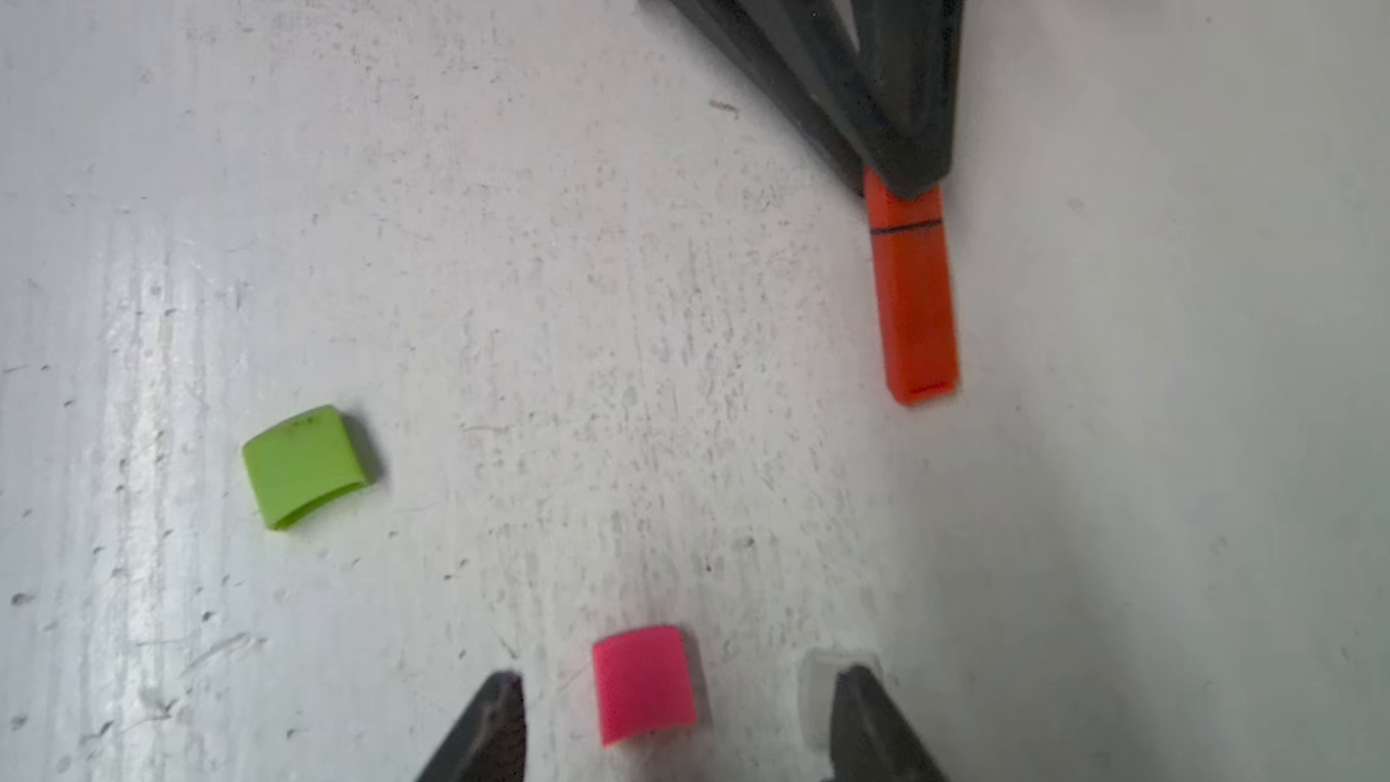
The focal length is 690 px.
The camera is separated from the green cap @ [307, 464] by 5.3 inches.
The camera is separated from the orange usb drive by 6.5 inches.
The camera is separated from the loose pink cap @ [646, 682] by 5.3 inches.
